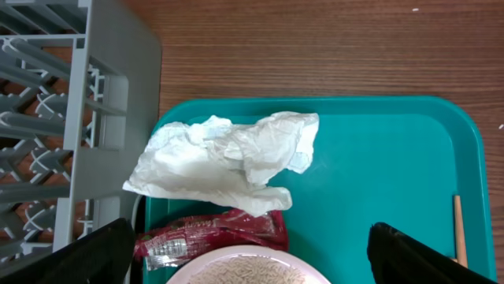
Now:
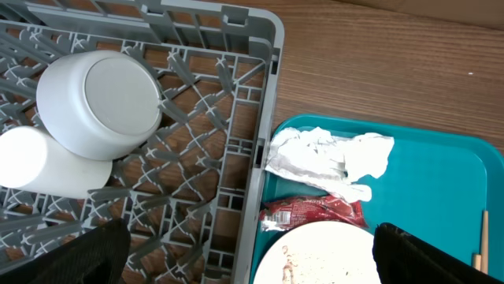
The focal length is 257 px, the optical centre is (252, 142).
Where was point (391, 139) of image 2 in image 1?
[313, 116]
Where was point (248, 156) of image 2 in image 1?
hidden
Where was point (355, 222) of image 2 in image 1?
[272, 242]
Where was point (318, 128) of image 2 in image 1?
[213, 117]
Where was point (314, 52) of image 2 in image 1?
[203, 16]
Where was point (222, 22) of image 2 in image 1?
out of view
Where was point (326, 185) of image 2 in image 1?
[215, 199]
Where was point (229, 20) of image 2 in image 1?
out of view
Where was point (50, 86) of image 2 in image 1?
out of view
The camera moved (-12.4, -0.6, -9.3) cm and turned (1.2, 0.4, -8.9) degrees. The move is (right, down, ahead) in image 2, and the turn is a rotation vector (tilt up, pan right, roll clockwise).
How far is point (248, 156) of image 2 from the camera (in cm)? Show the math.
Same point in image 1: hidden, so can't triangulate
Depth by eye: about 33.3 cm
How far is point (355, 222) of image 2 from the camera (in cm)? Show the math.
Same point in image 1: (272, 242)
Lens distortion: small
Without the rotation = (272, 242) rotated by (-1.2, -0.4, 8.9) degrees = (254, 250)
Disparity in x = 254 - 355 = -101 px
Pixels from centre = 254 - 252 = 2 px
Depth = (focal length * move right - pixels from centre * move ahead) / disparity = (257 * (-12.4) - 2 * (-9.3)) / (-101) = (-3186.8 - (-18.6)) / (-101) = -3168.2 / (-101) = 31.4 cm
